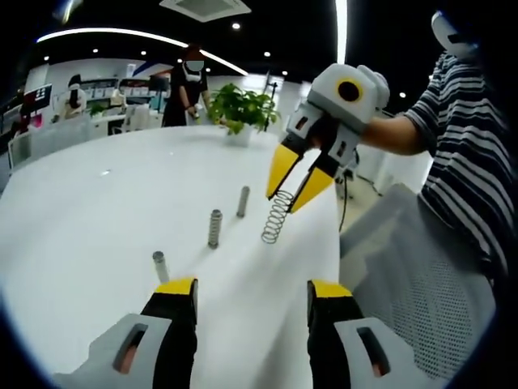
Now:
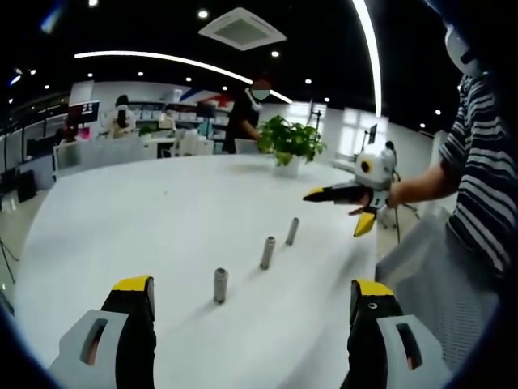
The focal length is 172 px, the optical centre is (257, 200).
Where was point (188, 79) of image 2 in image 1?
[143, 53]
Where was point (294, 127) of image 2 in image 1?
[247, 95]
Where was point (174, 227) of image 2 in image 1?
[116, 208]
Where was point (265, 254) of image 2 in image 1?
[211, 230]
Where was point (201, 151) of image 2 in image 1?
[151, 125]
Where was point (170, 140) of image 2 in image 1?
[121, 117]
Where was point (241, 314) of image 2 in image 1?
hidden
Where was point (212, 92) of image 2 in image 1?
[166, 65]
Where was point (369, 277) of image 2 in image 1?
[331, 249]
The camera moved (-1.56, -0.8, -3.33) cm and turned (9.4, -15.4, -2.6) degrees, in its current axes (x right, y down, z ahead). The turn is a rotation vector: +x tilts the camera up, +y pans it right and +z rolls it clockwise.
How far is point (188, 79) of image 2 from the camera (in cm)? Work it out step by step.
Match in image 1: (143, 53)
Lens distortion: too large to triangulate
Estimated depth ≈ 390.3 cm
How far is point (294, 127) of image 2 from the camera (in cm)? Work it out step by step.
Match in image 1: (247, 95)
Lens distortion: too large to triangulate
Estimated depth ≈ 86.1 cm
